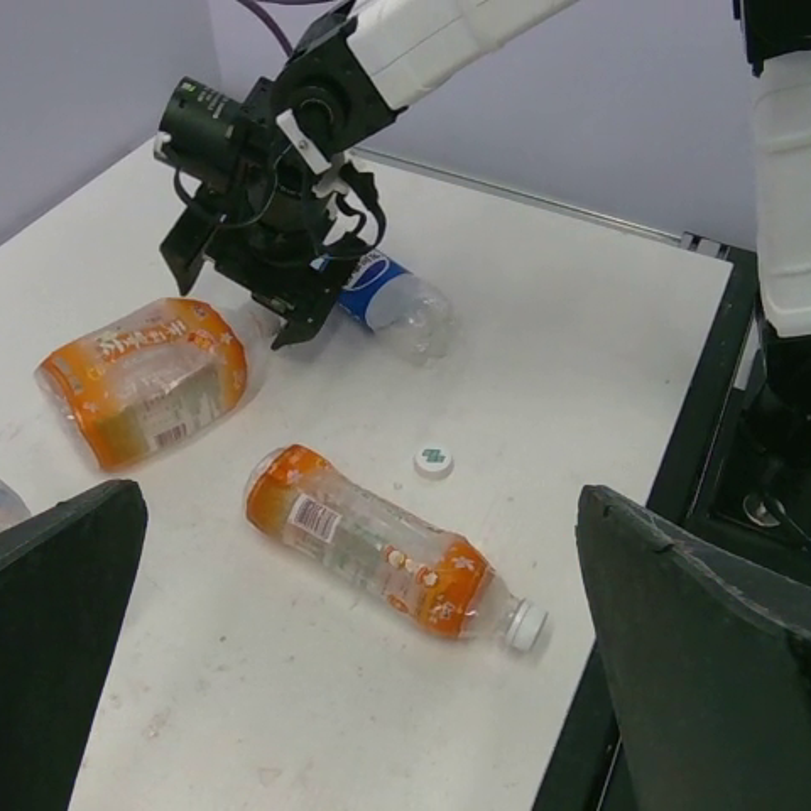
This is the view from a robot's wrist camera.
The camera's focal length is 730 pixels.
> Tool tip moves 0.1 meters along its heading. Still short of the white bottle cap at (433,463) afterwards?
Yes
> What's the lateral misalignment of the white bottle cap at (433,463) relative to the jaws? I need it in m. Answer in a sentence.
The TCP must translate sideways to align with the white bottle cap at (433,463), by 0.042 meters to the right.
